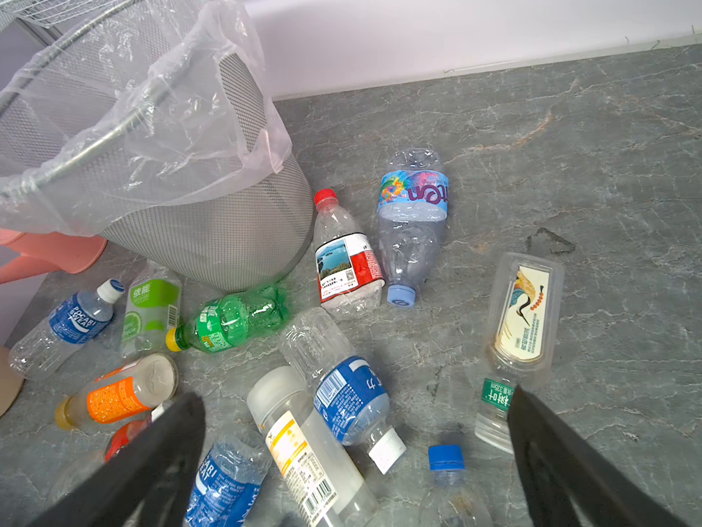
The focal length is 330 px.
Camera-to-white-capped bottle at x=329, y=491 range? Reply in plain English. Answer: The white-capped bottle at x=329, y=491 is at a depth of 28.2 centimeters.
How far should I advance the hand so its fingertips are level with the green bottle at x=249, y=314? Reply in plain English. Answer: The green bottle at x=249, y=314 lies ahead of the gripper tips, along the gripper axis, by 25.5 centimeters.
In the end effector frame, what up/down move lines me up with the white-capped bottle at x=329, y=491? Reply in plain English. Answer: The gripper's vertical error to the white-capped bottle at x=329, y=491, expressed in its own frame, is 22.9 centimeters down.
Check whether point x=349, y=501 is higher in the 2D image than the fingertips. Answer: No.
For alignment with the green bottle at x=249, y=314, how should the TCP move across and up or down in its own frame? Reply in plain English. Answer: To line the gripper up with the green bottle at x=249, y=314 in its own frame, it should move 13.2 centimeters left and 18.6 centimeters down.
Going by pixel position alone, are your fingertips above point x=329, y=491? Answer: Yes.
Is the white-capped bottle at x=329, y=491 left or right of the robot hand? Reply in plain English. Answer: Relative to the end effector, the white-capped bottle at x=329, y=491 falls on the left.
